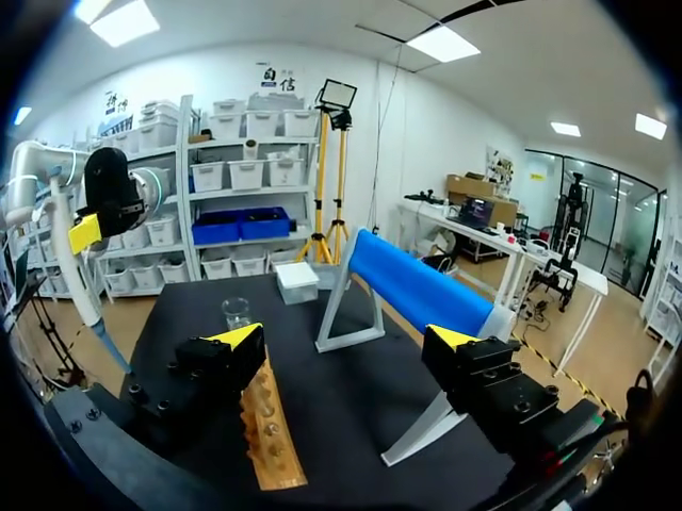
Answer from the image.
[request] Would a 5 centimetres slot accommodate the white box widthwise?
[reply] No
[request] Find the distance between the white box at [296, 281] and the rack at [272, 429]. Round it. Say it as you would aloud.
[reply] Forty-three centimetres
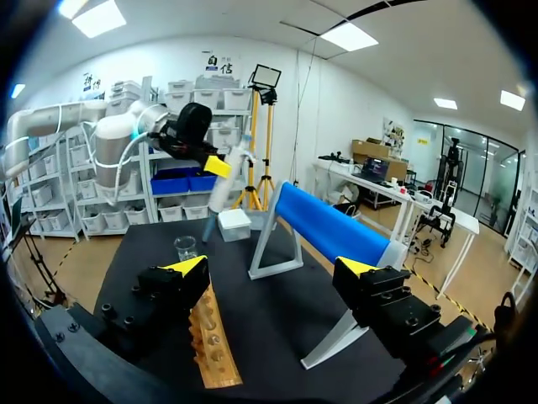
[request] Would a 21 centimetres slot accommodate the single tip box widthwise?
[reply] Yes
